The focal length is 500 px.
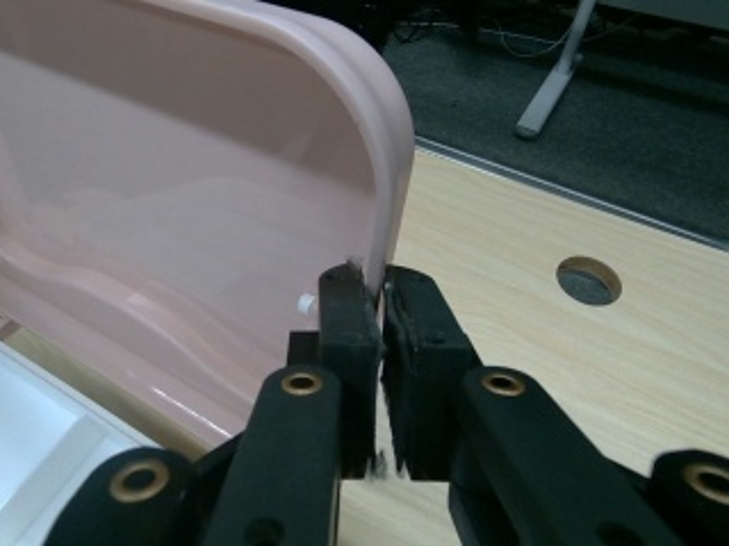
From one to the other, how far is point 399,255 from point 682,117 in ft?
5.228

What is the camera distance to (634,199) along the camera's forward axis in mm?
1377

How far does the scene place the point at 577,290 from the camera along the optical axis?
41.3 cm

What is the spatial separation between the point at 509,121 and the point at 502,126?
1.37 inches

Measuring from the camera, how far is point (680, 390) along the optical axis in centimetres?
35.4

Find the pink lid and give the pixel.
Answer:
[130, 194]

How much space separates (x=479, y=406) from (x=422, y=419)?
1.3 cm

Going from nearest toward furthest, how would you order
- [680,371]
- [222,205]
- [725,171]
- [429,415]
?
1. [429,415]
2. [222,205]
3. [680,371]
4. [725,171]

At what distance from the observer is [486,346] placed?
366mm

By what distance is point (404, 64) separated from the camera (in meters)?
1.728

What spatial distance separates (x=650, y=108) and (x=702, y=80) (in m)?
0.269

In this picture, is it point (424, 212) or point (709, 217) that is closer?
point (424, 212)

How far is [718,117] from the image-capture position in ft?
5.274

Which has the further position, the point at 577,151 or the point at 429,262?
the point at 577,151

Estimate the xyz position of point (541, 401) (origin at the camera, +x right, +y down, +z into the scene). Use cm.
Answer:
(2.4, 1.7, 6.9)

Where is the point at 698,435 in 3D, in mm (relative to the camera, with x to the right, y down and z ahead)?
(215, 105, 335)

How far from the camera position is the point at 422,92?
64.34 inches

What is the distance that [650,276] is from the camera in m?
0.412
